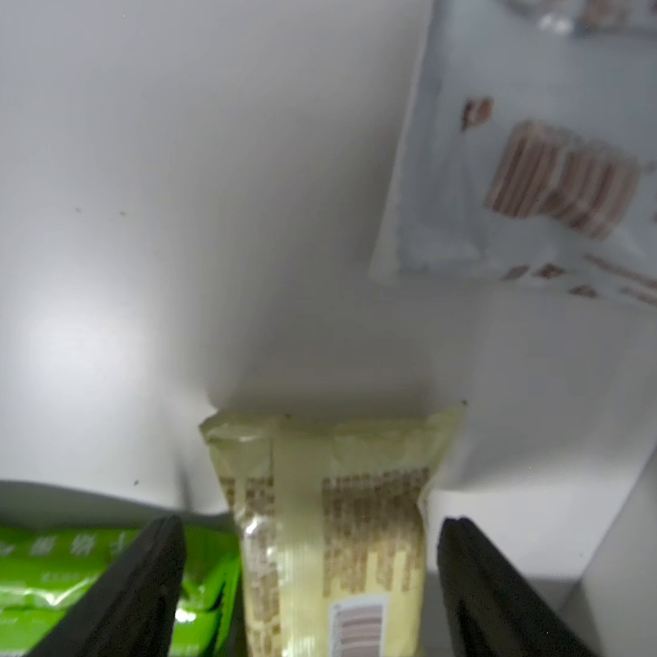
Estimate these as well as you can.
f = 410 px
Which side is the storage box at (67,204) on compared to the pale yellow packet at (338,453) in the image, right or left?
Left.
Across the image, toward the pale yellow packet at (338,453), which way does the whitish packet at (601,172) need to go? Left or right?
Left.
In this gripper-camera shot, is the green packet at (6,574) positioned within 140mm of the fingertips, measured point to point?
Yes.
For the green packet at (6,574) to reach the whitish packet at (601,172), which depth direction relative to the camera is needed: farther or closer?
Closer.
